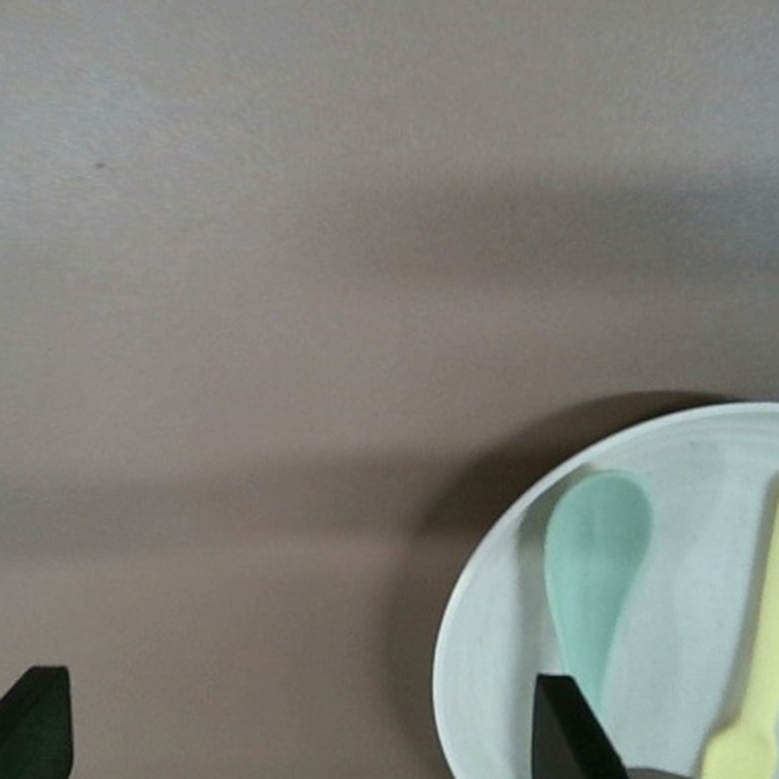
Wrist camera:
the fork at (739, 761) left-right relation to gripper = right
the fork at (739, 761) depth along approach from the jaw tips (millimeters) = 132
